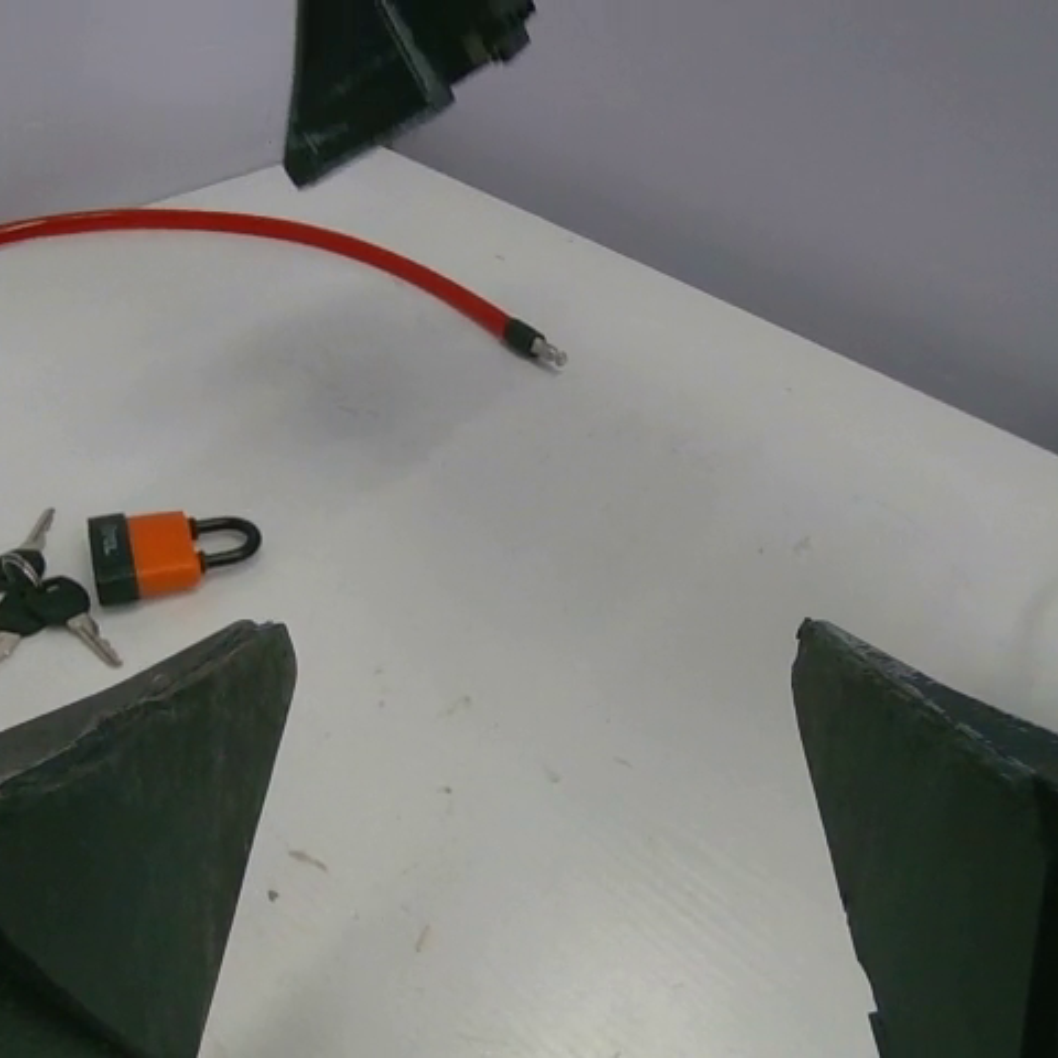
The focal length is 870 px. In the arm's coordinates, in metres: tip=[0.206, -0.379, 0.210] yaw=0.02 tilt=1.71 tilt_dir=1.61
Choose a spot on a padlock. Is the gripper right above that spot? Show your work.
Padlock: pixel (146, 556)
Where the gripper would land: (456, 1029)
Gap right in the image ~ -0.150 m
Gap up in the image ~ 0.169 m
Image right, in the arm's axes = (cos(yaw), sin(yaw)) = (cos(0.02), sin(0.02)) = (1.000, 0.020)
Image up, in the arm's axes = (-sin(yaw), cos(yaw)) = (-0.020, 1.000)
Move = gap right * image right + gap up * image up = -0.150 * (1.000, 0.020) + 0.169 * (-0.020, 1.000) = (-0.153, 0.166) m
Goal = tip + move = (0.206, -0.379) + (-0.153, 0.166) = (0.053, -0.213) m
Distance to move = sqrt((-0.153)**2 + 0.166**2) = 0.226 m
Lined up (within 0.02 m)? 0.226 >= 0.02, so no
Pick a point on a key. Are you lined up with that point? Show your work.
Key: pixel (62, 600)
Where the gripper would land: (456, 1029)
Gap right in the image ~ -0.182 m
Gap up in the image ~ 0.153 m
Image right, in the arm's axes = (cos(yaw), sin(yaw)) = (cos(0.02), sin(0.02)) = (1.000, 0.020)
Image up, in the arm's axes = (-sin(yaw), cos(yaw)) = (-0.020, 1.000)
Move = gap right * image right + gap up * image up = -0.182 * (1.000, 0.020) + 0.153 * (-0.020, 1.000) = (-0.185, 0.149) m
Goal = tip + move = (0.206, -0.379) + (-0.185, 0.149) = (0.021, -0.230) m
Distance to move = sqrt((-0.185)**2 + 0.149**2) = 0.238 m
Lined up (within 0.02 m)? 0.238 >= 0.02, so no
